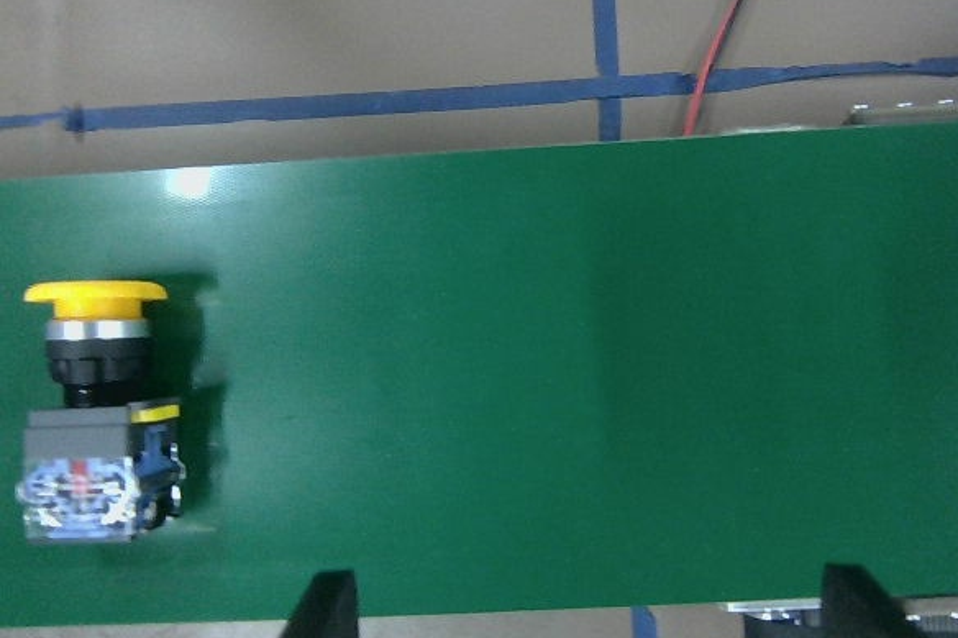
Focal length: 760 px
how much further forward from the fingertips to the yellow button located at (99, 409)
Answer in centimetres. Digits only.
7.5

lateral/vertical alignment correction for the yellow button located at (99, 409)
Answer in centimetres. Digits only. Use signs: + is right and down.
[-14.3, -1.9]

